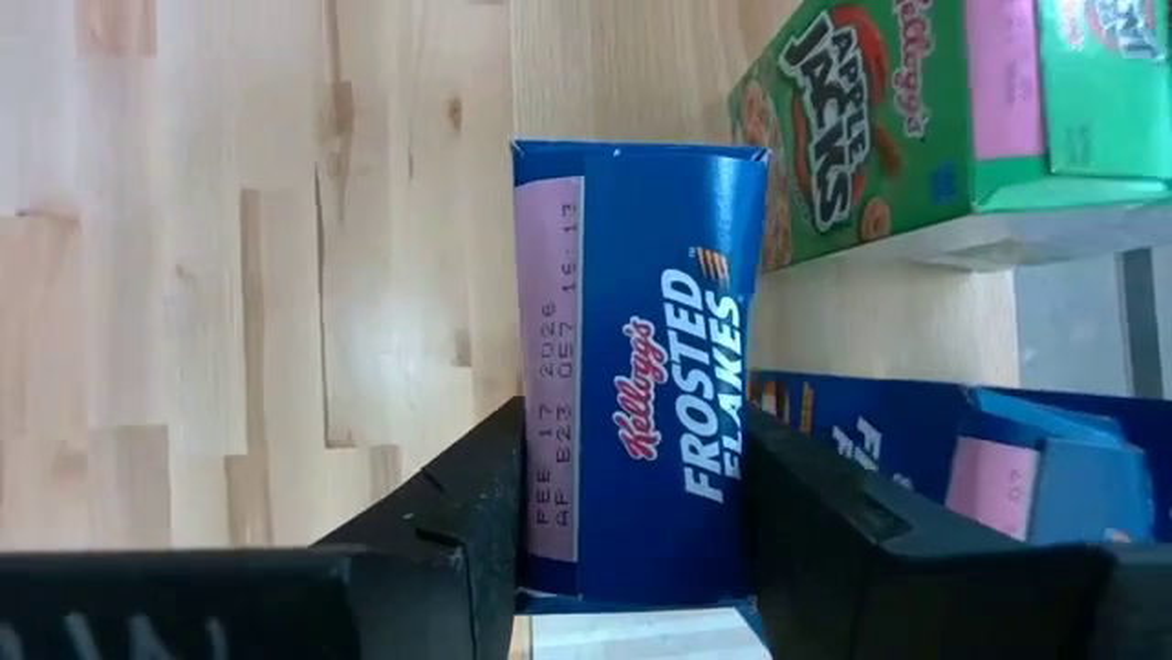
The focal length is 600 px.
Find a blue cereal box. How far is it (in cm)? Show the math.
Location: (641, 213)
Opposite edges: (640, 145), (640, 605)
Apparent size = 605 - 145 = 460 px
Actual size ≈ 6.6 cm
Depth = focal length × actual size / apparent size = 600 × 6.6 / 460 = 8.6 cm
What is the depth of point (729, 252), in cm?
8.8
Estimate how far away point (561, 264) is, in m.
0.087
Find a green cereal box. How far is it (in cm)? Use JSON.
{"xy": [962, 118], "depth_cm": 10.9}
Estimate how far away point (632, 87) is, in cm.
22.5
